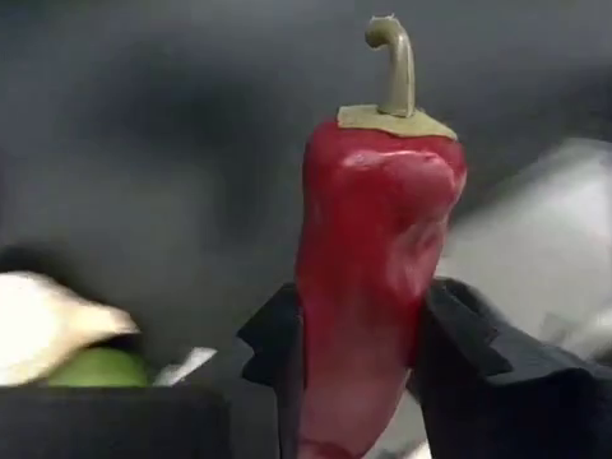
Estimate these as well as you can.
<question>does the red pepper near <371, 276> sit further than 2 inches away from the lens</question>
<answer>Yep.</answer>
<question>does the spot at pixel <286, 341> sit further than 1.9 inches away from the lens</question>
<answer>Yep.</answer>
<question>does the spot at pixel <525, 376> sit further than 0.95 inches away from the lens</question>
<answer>Yep.</answer>
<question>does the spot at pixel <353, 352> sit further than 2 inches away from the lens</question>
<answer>Yep.</answer>
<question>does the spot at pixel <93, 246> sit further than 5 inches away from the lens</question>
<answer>Yep.</answer>
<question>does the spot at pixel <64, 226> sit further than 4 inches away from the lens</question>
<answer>Yep.</answer>
